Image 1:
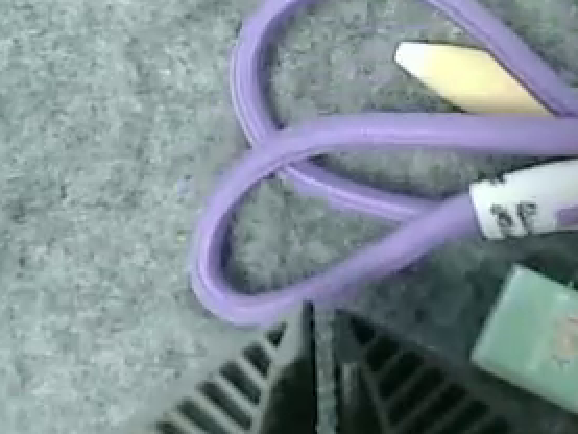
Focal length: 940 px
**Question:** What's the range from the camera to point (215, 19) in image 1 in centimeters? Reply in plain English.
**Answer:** Close to 17.6 cm.

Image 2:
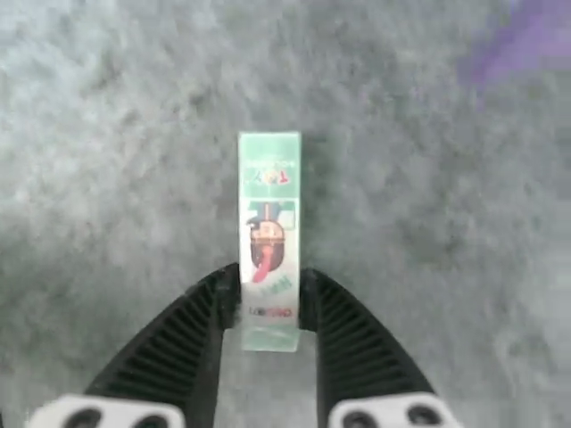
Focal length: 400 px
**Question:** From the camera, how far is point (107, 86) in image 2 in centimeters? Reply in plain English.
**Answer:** Depth: 13.0 cm.

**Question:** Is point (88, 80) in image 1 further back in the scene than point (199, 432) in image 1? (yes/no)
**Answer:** Yes

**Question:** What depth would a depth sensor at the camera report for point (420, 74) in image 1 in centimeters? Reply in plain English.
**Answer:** The camera is 16.3 cm from point (420, 74) in image 1.

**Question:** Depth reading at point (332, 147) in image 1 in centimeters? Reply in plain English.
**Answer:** It's 15.9 cm away.

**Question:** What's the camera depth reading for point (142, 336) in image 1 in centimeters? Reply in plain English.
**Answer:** Its depth is about 16.2 cm.

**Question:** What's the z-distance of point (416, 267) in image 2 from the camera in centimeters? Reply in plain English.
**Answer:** About 13.2 cm from the camera.

